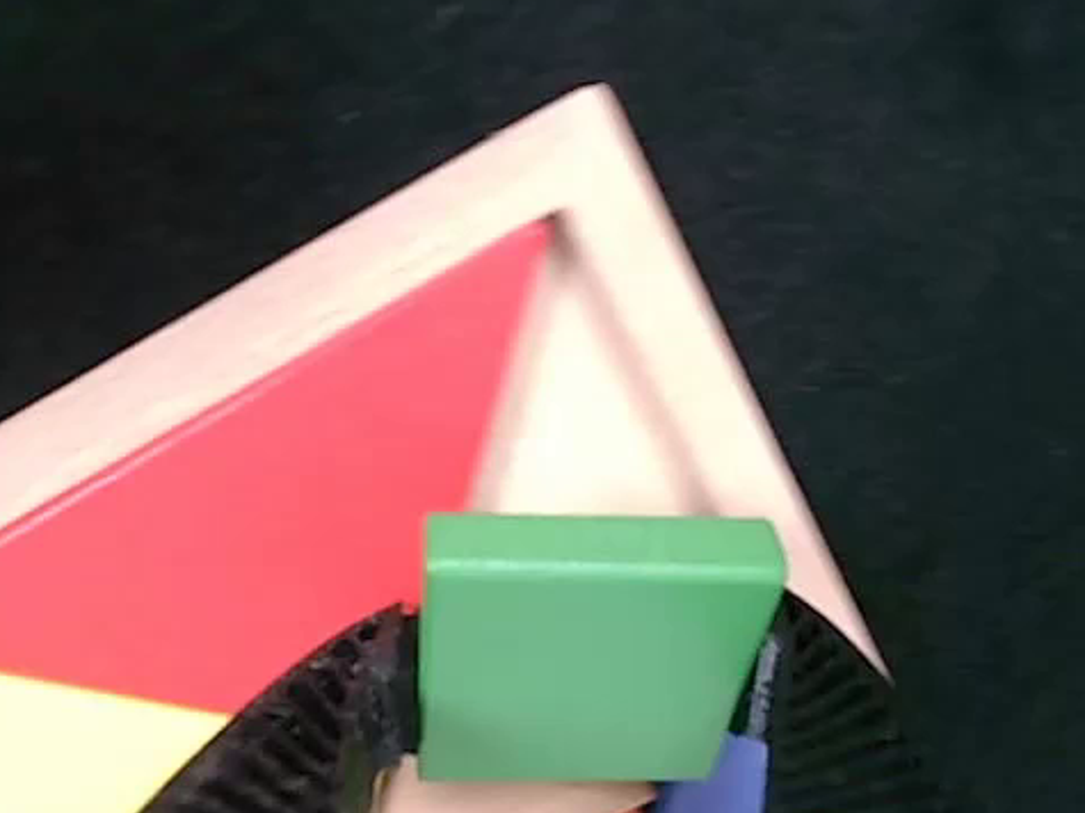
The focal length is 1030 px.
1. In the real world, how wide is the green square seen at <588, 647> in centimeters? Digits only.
3.9
